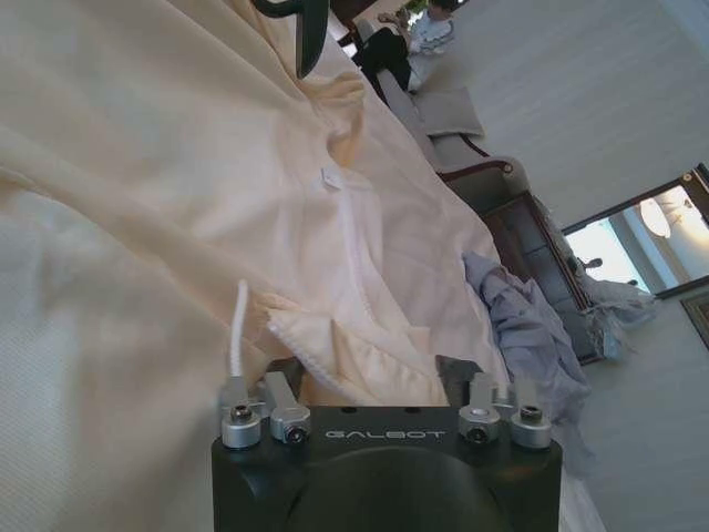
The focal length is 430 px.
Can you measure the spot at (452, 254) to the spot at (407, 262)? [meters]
0.35
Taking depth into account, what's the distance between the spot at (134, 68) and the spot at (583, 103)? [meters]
3.80
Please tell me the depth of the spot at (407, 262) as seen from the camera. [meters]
0.51
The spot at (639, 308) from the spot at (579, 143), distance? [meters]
1.40
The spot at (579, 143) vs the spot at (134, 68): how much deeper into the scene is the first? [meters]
3.03
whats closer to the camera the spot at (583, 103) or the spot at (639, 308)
spot at (639, 308)
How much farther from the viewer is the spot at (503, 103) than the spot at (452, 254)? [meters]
2.77
